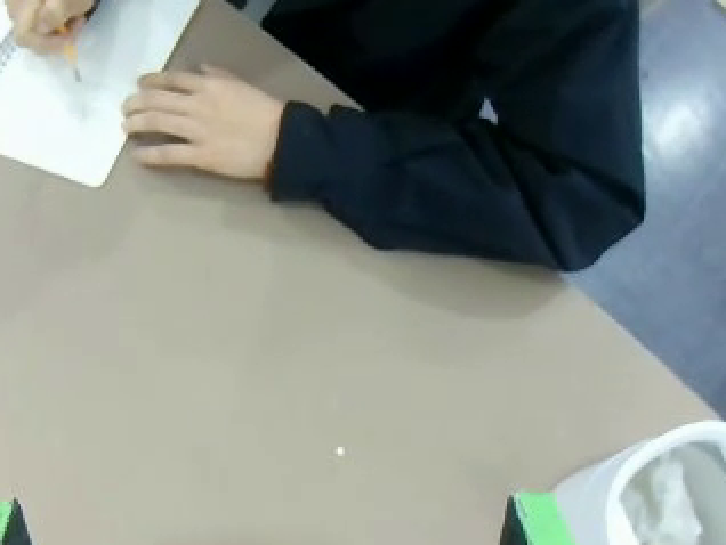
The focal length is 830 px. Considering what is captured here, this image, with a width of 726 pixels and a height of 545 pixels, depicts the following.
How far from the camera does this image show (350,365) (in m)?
0.608

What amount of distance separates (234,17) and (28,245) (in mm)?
274

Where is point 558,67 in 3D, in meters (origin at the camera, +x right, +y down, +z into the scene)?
(0.143, -0.151, 0.587)

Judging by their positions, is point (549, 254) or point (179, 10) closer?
point (549, 254)

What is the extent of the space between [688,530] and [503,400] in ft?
0.559

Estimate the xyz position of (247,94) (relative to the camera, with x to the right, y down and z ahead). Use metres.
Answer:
(-0.089, -0.138, 0.630)

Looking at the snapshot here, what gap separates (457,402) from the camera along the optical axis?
609mm

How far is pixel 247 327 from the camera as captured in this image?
0.608 meters

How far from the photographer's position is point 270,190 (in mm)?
627

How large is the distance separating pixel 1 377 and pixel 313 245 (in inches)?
10.15

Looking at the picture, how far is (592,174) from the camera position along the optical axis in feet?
1.995

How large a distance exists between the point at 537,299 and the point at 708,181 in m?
1.371

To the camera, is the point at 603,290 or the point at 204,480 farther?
the point at 603,290

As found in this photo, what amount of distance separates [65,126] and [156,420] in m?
0.259

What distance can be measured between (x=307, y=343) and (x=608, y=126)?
0.908 ft

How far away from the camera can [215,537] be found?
0.548 metres

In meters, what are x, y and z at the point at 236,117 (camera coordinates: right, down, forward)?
(-0.096, -0.119, 0.624)

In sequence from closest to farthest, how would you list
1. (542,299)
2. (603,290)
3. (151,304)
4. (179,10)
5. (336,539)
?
(336,539) < (151,304) < (542,299) < (179,10) < (603,290)

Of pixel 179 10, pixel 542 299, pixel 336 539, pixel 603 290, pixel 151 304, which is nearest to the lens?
pixel 336 539

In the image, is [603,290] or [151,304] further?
[603,290]

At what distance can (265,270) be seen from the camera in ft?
2.057

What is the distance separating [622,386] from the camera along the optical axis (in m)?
0.633

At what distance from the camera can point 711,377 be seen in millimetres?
1635
